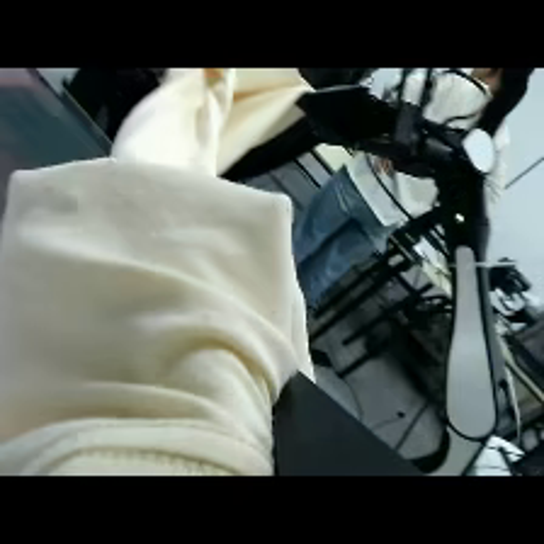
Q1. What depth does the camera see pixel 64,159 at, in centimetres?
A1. I'd say 109.8 cm.

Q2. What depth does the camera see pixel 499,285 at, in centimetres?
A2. I'd say 291.3 cm.

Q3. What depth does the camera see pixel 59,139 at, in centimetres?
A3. I'd say 112.3 cm.

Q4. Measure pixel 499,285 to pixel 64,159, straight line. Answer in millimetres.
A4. My estimate is 2422 mm.

